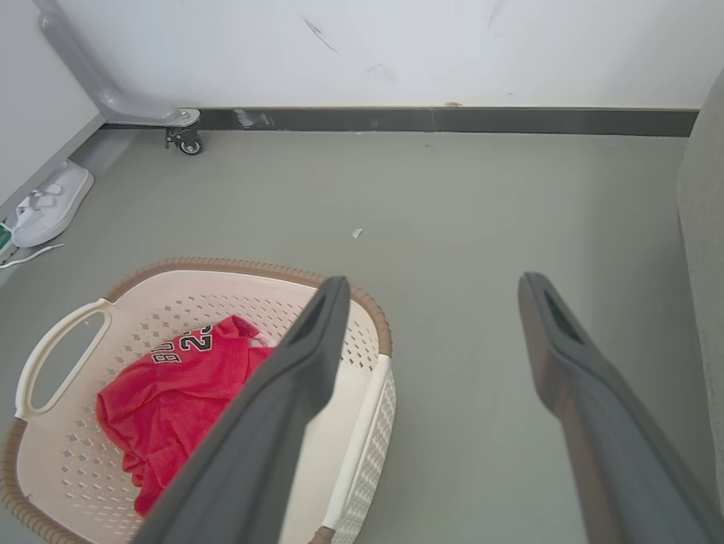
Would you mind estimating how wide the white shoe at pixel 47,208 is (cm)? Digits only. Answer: 7.3
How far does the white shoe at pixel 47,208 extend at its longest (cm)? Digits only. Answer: 16.9
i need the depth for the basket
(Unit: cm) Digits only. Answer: 32.6
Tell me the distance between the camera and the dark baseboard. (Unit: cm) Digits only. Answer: 60.5
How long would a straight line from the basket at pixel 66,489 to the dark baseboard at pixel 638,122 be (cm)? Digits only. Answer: 76.6
